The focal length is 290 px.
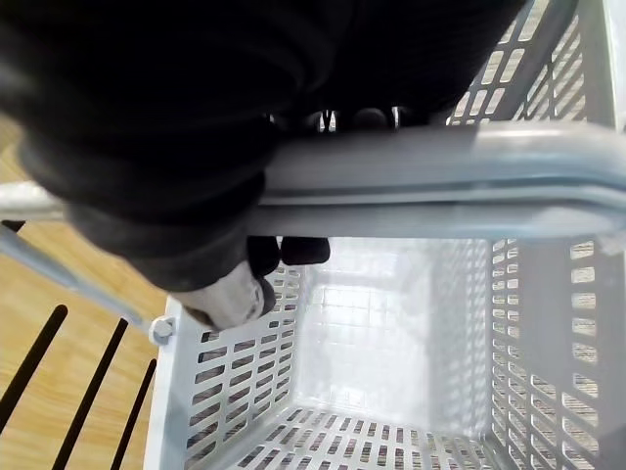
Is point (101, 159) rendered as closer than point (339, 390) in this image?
Yes

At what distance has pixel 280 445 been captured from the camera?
0.857 feet

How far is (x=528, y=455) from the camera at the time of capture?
0.20 metres

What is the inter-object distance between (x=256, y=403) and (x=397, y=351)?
15.6 centimetres

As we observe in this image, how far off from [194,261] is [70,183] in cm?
2.5

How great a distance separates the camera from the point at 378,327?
33.0 centimetres

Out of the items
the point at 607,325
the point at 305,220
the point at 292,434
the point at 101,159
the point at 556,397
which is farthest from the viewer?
the point at 292,434

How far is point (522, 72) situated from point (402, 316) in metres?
0.23

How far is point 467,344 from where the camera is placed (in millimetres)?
302

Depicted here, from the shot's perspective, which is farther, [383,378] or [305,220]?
[383,378]

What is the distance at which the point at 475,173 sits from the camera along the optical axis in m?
0.06

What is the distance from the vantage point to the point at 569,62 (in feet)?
0.50

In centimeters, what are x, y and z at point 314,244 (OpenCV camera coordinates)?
(0.4, -0.1, 12.2)

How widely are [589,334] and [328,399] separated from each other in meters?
0.26

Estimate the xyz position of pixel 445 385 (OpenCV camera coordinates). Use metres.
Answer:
(0.144, 0.142, 0.304)

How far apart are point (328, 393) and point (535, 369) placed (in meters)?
0.20

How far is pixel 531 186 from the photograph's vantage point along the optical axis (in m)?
0.06

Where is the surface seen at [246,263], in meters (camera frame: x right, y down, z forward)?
(-0.016, 0.005, 0.081)

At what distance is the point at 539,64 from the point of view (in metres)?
0.18

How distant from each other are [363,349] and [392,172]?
0.30 metres

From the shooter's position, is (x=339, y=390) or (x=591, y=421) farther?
(x=339, y=390)

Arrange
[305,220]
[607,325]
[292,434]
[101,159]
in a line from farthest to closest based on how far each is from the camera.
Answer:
[292,434]
[607,325]
[305,220]
[101,159]

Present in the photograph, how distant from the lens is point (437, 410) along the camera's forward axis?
0.990 ft
